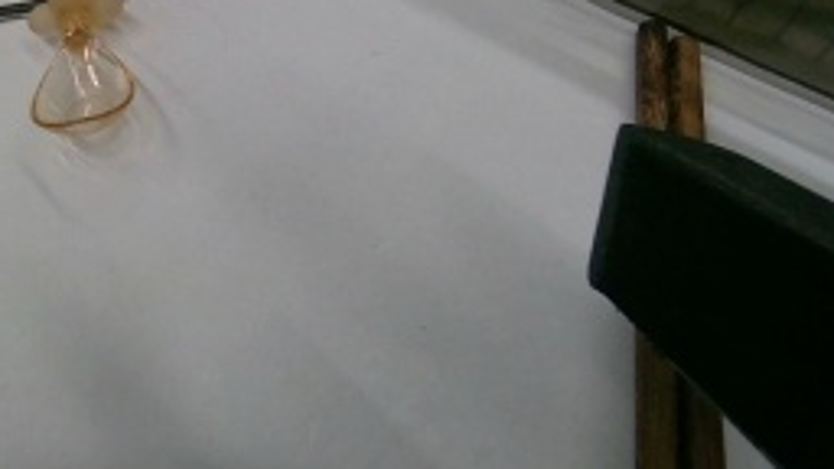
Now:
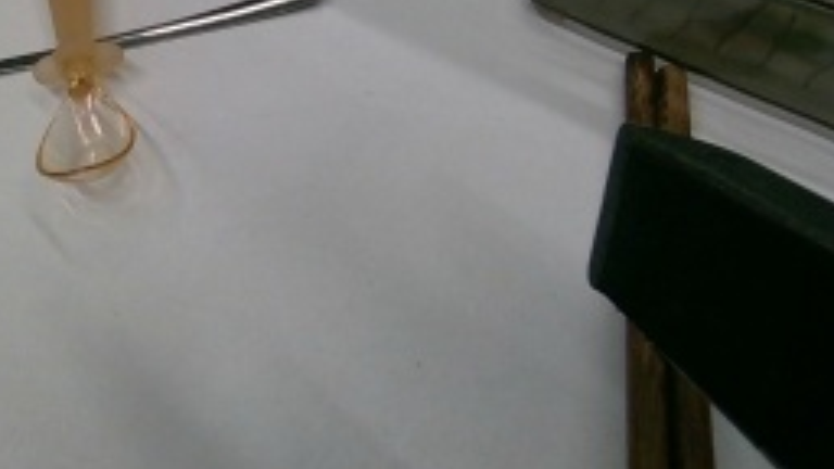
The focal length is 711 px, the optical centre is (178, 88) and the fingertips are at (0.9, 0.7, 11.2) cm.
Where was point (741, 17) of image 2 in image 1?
out of view
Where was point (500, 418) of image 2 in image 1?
[504, 384]
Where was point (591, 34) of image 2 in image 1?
[603, 1]
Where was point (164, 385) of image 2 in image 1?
[162, 344]
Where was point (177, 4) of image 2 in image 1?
out of view
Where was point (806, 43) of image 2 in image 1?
[821, 16]
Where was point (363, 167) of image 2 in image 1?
[367, 129]
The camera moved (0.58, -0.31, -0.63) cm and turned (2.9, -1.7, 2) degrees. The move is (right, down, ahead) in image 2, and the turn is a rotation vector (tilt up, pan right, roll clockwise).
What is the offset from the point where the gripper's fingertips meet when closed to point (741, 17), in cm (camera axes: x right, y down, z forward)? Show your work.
Match in image 1: out of view, so can't triangulate
Estimated depth ≈ 16.5 cm
Right of the camera = (x - centre x) · depth / focal length = (741 - 178) · 16.5 / 711 = 13.1 cm
Down from the camera = (y - centre y) · depth / focal length = (17 - 88) · 16.5 / 711 = -1.6 cm
Offset = (right, down, depth) - fingertips = (13.1, -1.6, 16.5) - (0.9, 0.7, 11.2) = (12.2, -2.3, 5.3) cm
If I closed now, would that point be between the fingertips? no
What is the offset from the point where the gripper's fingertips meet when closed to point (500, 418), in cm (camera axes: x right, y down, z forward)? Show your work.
Match in image 1: (504, 384)
Lens distortion: small
Corrected for the turn = (504, 384) rotated by (-2.9, 1.7, -2) degrees = (549, 419)
Parallax in x = 549 - 500 = 49 px
Pixels from centre = 549 - 178 = 371 px
Depth = (focal length · move right - pixels from centre · move ahead) / parallax = (711 · 0.58 - 371 · (-0.63)) / 49 = (412.38 - (-233.73)) / 49 = 646.11 / 49 = 13.2 cm
Right of the camera = (x - centre x) · depth / focal length = (500 - 178) · 13.2 / 711 = 6.0 cm
Down from the camera = (y - centre y) · depth / focal length = (418 - 88) · 13.2 / 711 = 6.1 cm
Offset = (right, down, depth) - fingertips = (6.0, 6.1, 13.2) - (0.9, 0.7, 11.2) = (5.1, 5.4, 2.0) cm
If I closed now, would that point be between the fingertips? no
